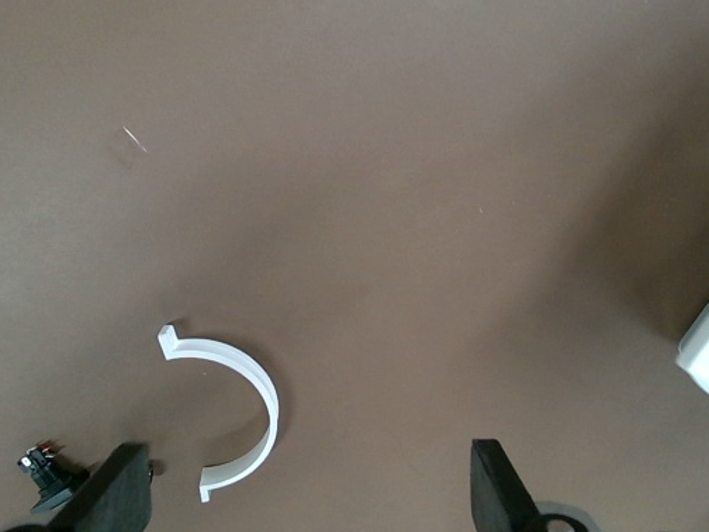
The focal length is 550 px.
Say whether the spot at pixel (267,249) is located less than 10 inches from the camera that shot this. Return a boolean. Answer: False
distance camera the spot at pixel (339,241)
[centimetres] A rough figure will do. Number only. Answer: 49
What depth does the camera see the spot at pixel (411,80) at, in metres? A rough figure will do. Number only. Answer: 0.45
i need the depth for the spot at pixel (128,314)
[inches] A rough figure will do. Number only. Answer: 20
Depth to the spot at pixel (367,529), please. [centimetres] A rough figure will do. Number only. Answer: 61
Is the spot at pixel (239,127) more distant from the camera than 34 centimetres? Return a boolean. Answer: True
